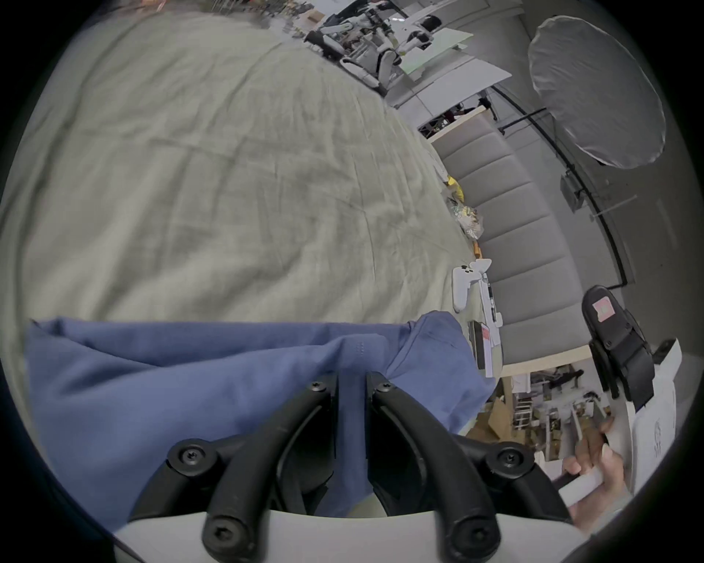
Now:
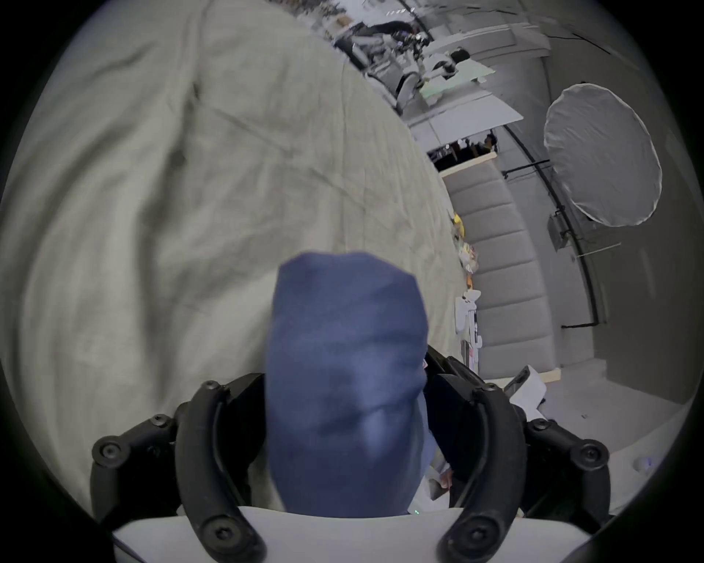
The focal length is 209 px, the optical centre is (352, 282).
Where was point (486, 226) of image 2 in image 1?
[487, 185]
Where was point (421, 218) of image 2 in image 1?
[387, 175]
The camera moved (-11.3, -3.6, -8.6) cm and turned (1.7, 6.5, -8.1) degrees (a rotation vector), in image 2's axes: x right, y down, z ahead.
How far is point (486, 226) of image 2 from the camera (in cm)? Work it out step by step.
Match in image 1: (487, 185)
Lens distortion: too large to triangulate
Depth ≈ 84.1 cm
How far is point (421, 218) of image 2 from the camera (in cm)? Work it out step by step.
Match in image 1: (387, 175)
Lens distortion: too large to triangulate
Depth ≈ 47.2 cm
